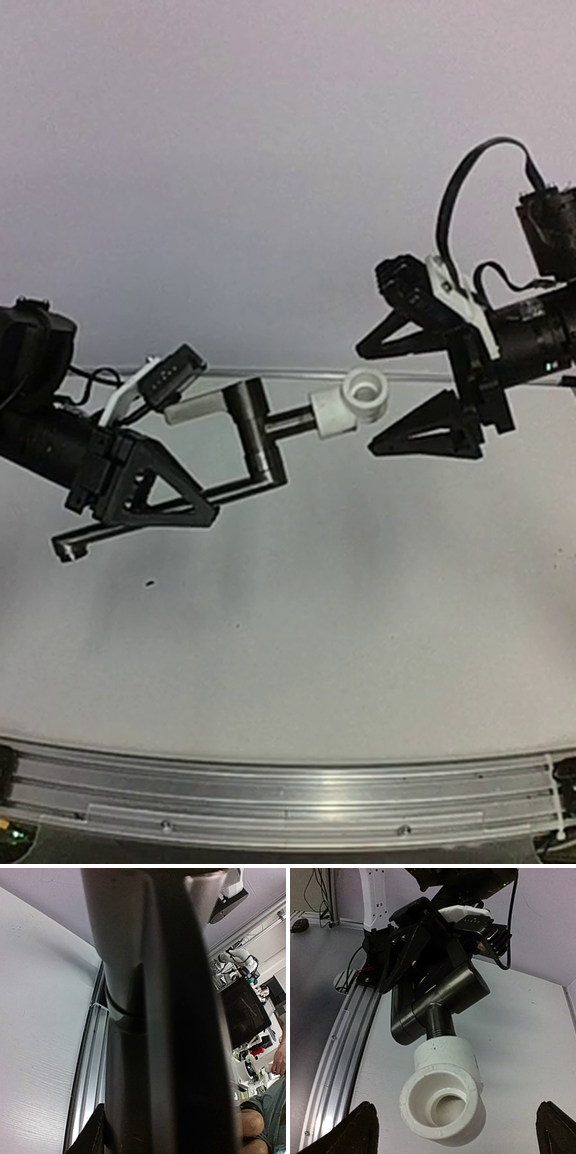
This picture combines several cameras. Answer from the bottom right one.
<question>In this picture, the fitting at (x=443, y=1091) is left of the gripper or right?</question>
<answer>left</answer>
